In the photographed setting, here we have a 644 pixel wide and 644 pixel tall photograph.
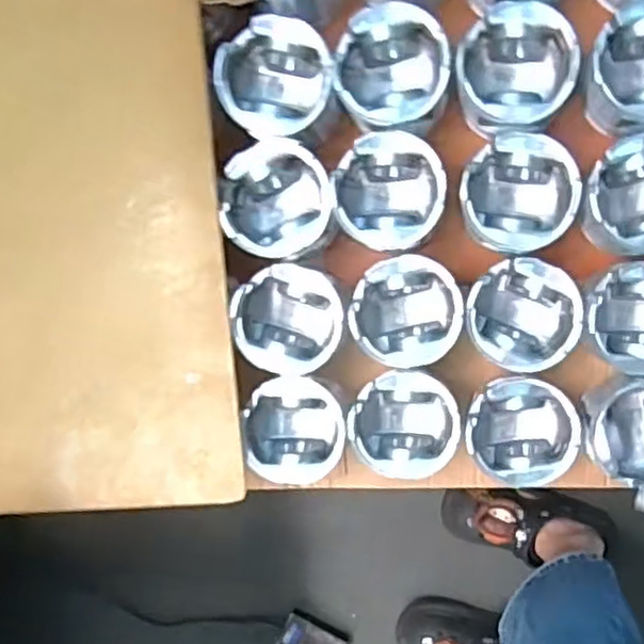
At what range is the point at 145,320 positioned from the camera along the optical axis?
816 mm

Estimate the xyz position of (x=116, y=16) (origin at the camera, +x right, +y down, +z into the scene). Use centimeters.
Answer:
(-20.1, -29.9, 81.0)

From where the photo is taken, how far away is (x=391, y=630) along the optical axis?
1.15 meters

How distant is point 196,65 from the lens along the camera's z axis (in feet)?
2.52

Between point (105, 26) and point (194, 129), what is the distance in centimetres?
15.5

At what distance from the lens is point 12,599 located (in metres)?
1.24

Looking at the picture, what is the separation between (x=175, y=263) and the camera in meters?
0.78

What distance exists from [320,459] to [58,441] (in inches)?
11.31

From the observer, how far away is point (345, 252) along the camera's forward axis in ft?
2.77

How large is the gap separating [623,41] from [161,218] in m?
0.48

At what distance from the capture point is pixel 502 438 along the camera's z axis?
80.3 centimetres

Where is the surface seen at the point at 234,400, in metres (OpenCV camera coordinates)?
(-0.087, 0.085, 0.771)

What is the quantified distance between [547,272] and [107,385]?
47.6cm

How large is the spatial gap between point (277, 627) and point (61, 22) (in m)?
0.92

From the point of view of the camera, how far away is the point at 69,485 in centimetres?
80.8

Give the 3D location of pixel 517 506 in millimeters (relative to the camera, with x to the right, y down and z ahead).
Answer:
(288, 274, 1048)

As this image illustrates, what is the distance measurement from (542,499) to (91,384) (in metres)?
0.63

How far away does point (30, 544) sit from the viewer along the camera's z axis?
1250 millimetres

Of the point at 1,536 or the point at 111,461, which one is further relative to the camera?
the point at 1,536
